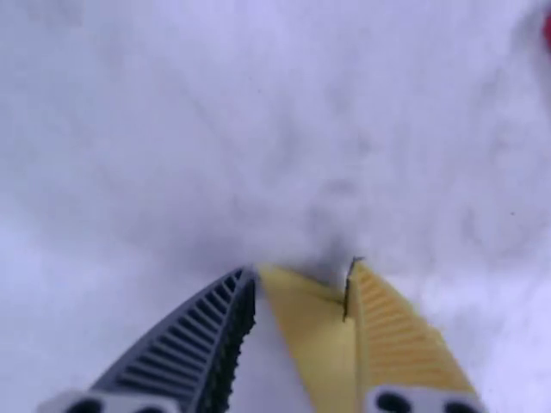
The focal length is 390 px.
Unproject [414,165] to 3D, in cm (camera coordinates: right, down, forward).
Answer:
(4.2, -1.0, 11.2)

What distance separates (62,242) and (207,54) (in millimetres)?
69

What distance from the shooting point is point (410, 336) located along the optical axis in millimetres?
92

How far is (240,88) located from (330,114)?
0.03 m

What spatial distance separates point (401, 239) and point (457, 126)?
36 mm

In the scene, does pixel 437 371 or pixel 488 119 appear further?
pixel 488 119

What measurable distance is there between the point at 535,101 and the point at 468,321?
0.07 meters

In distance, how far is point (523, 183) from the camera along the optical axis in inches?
4.48

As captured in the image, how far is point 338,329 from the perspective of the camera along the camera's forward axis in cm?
13.0

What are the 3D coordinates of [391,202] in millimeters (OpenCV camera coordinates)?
(37, 0, 116)

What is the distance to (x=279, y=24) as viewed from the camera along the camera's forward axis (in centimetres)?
9.7

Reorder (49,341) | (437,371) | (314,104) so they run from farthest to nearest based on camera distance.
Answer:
(49,341), (314,104), (437,371)

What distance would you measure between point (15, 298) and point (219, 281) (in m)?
0.07

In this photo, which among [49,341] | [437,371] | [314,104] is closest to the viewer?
[437,371]

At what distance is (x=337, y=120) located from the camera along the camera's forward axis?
4.18 inches

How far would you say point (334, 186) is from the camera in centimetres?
11.3

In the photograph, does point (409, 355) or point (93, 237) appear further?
point (93, 237)

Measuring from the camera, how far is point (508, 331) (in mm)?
134

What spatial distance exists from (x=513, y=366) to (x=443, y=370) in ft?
0.26

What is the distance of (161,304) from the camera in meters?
0.13

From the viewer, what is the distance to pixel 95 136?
105 millimetres

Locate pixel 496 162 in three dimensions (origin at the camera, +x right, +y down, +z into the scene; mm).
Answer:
(65, -11, 112)

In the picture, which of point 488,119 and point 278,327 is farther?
point 278,327
